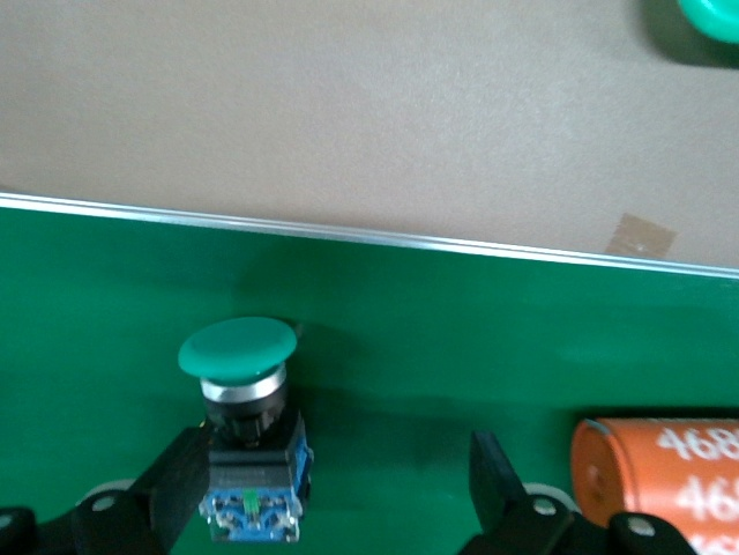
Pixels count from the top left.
1. Would packing the orange cylinder at (x=667, y=468) away shrink the tally of items right of the gripper in the camera's view?
Yes.
2. Scanning this photo from bottom to top, which of the orange cylinder at (x=667, y=468) or the green-capped button at (x=232, y=352) do you reach last?
The green-capped button.
3. To swap the places of the green-capped button at (x=232, y=352) and the orange cylinder at (x=667, y=468), which way in the image must the orange cylinder at (x=667, y=468) move, right or left?
Left.
